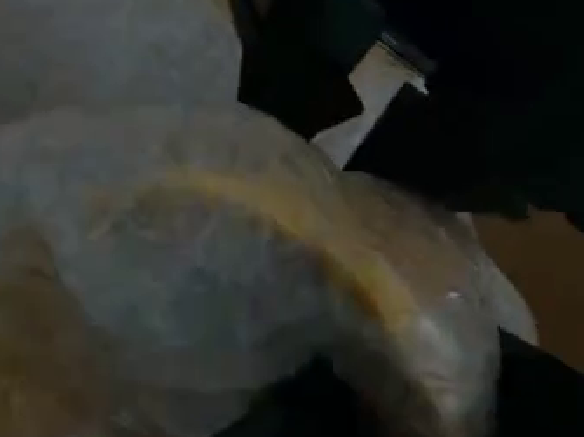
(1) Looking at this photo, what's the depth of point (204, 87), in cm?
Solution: 18.5 cm.
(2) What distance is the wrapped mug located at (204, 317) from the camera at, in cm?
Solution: 8.1 cm.
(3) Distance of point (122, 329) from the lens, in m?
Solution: 0.084 m.
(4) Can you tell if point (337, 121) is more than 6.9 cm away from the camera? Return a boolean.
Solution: True
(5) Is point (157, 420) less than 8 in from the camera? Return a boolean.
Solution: True
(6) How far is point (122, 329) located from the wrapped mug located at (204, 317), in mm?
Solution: 12 mm.
